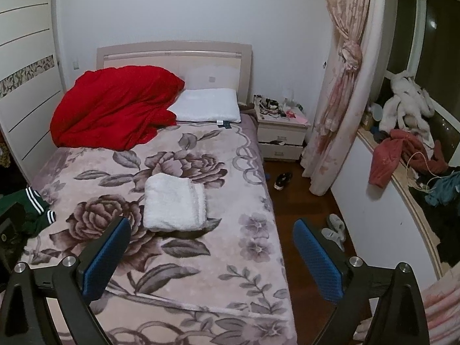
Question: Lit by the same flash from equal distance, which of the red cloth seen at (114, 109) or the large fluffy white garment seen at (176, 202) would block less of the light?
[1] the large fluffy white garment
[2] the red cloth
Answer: [1] the large fluffy white garment

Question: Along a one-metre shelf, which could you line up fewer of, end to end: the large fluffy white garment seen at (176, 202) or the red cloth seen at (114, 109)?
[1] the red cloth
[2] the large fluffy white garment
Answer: [1] the red cloth

